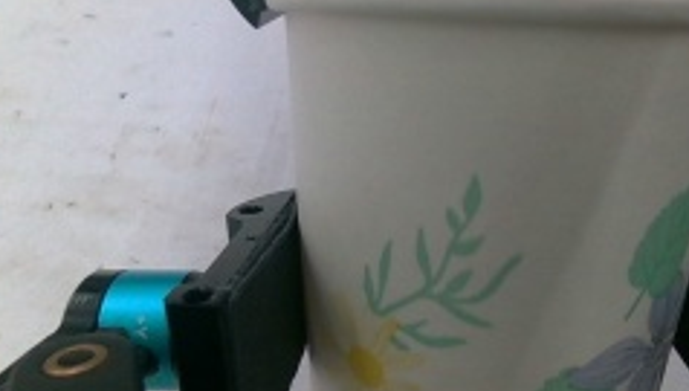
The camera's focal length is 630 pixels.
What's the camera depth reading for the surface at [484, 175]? around 62 mm
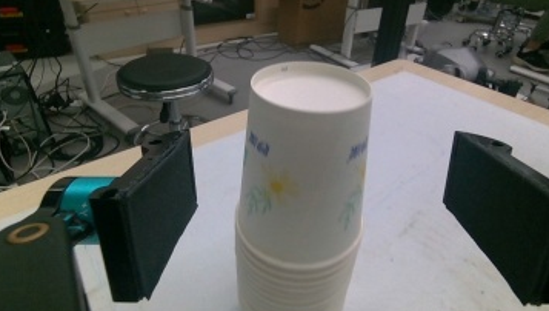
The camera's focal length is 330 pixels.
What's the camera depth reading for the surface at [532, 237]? around 69 mm
